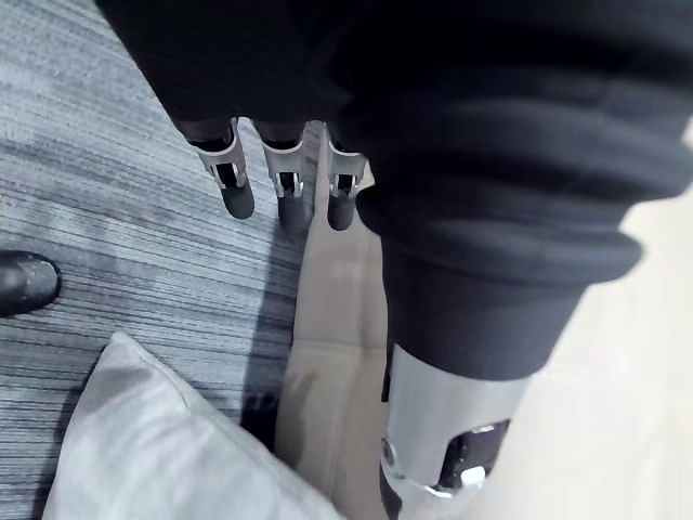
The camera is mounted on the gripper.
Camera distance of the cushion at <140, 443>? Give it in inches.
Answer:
9.7 in
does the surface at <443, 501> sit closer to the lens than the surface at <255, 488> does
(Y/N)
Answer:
Y
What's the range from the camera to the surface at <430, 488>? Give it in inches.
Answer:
2.9 in
